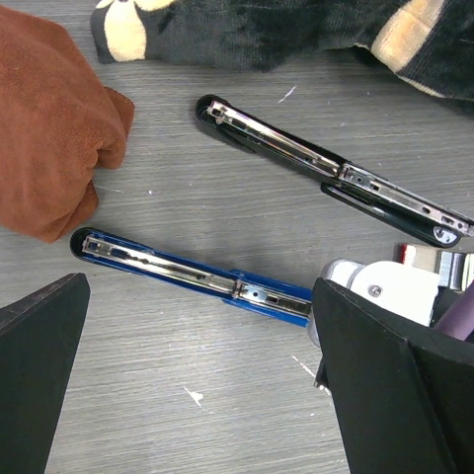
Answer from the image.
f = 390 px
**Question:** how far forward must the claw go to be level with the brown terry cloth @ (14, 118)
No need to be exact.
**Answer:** Approx. 0.14 meters

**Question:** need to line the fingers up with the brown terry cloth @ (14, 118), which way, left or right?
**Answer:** Left

